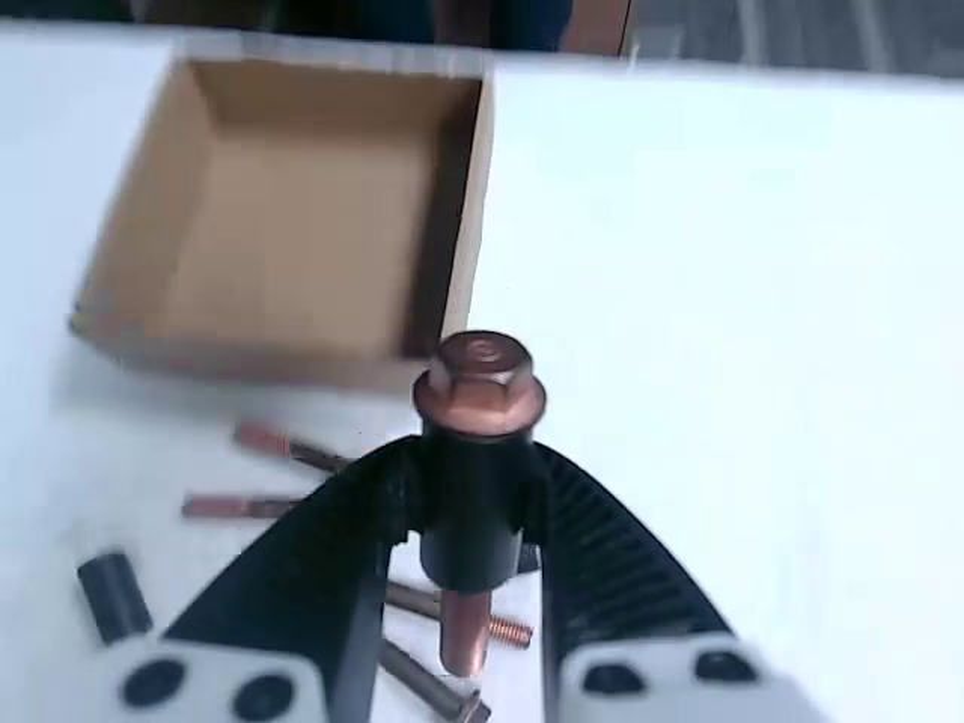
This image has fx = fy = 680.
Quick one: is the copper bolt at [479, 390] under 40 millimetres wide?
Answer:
yes
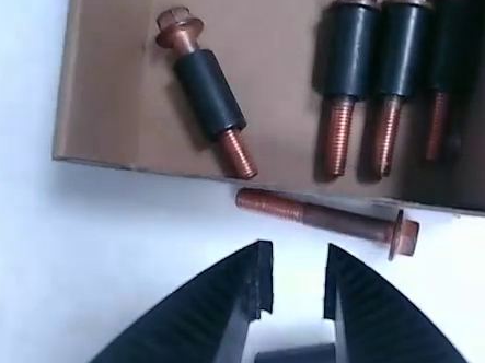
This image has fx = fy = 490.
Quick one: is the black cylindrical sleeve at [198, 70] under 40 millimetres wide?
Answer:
yes
